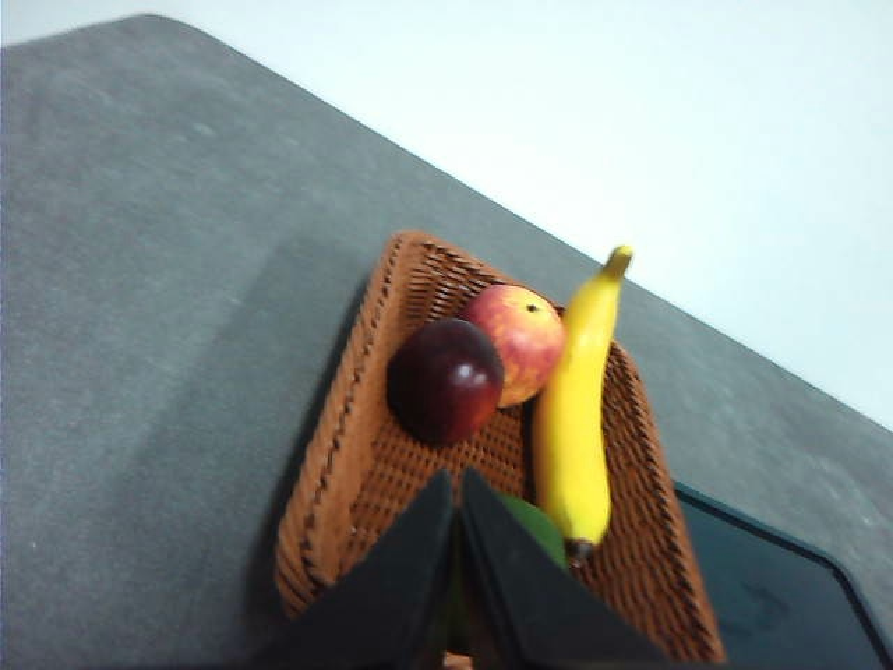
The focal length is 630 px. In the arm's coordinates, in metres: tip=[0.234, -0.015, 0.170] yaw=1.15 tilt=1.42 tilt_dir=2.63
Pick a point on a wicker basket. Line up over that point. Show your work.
Wicker basket: pixel (349, 433)
Spot straight below the gripper: below the image
Offset right in the image ≈ -0.002 m
Offset up in the image ≈ 0.107 m
Image right, in the arm's axes = (cos(yaw), sin(yaw)) = (cos(1.15), sin(1.15)) = (0.408, 0.913)
Image up, in the arm's axes = (-sin(yaw), cos(yaw)) = (-0.913, 0.408)
Move = offset right · image right + offset up · image up = -0.002 · (0.408, 0.913) + 0.107 · (-0.913, 0.408) = (-0.099, 0.042) m
Target = tip + move = (0.234, -0.015) + (-0.099, 0.042) = (0.135, 0.027) m
Distance to move = √((-0.099)² + 0.042²) = 0.108 m
Lined up to begin with (within 0.02 m)? 0.108 ≥ 0.02, so no
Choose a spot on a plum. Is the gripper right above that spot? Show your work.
Plum: pixel (444, 380)
Spot straight below the gripper: below the image
Offset right in the image ≈ 0.040 m
Offset up in the image ≈ 0.175 m
Image right, in the arm's axes = (cos(yaw), sin(yaw)) = (cos(1.15), sin(1.15)) = (0.408, 0.913)
Image up, in the arm's axes = (-sin(yaw), cos(yaw)) = (-0.913, 0.408)
Move = offset right · image right + offset up · image up = 0.040 · (0.408, 0.913) + 0.175 · (-0.913, 0.408) = (-0.143, 0.108) m
Target = tip + move = (0.234, -0.015) + (-0.143, 0.108) = (0.091, 0.093) m
Distance to move = √((-0.143)² + 0.108²) = 0.179 m
Lined up (within 0.02 m)? 0.179 ≥ 0.02, so no
